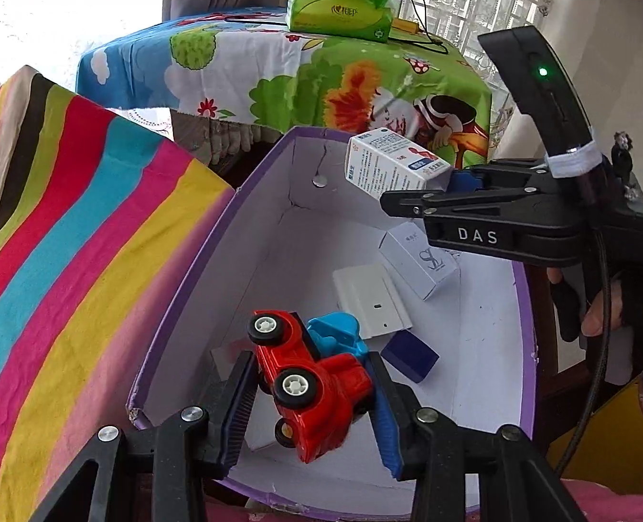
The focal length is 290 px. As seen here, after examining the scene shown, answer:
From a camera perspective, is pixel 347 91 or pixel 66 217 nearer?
pixel 66 217

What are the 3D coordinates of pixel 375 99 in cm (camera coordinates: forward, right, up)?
(29.7, 6.3, 18.7)

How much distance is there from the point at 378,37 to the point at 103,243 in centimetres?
39.5

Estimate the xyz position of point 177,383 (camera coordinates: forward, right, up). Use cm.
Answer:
(17.2, -9.9, -8.4)

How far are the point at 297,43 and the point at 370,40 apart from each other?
110 millimetres

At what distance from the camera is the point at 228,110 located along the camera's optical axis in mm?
360

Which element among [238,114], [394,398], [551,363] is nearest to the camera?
[394,398]

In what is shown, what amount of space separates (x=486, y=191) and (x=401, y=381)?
0.639 feet

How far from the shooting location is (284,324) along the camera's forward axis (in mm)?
99

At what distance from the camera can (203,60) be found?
0.305 meters

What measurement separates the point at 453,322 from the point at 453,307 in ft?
0.061

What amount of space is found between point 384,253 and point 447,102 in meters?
0.195

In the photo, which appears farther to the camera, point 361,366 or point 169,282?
point 169,282

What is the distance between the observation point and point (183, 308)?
16.6 cm

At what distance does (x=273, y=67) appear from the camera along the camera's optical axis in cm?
29.9

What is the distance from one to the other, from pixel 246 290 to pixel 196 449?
238mm

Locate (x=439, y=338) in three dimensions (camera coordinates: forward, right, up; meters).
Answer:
(0.288, 0.126, -0.080)

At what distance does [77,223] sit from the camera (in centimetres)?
19.7

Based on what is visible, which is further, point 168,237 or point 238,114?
point 238,114

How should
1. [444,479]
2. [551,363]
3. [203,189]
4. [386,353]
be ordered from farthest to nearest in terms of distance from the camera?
1. [551,363]
2. [386,353]
3. [203,189]
4. [444,479]

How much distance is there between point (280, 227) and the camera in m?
0.350

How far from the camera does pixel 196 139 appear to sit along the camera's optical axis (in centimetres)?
90.3

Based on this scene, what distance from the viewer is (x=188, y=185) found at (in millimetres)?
231
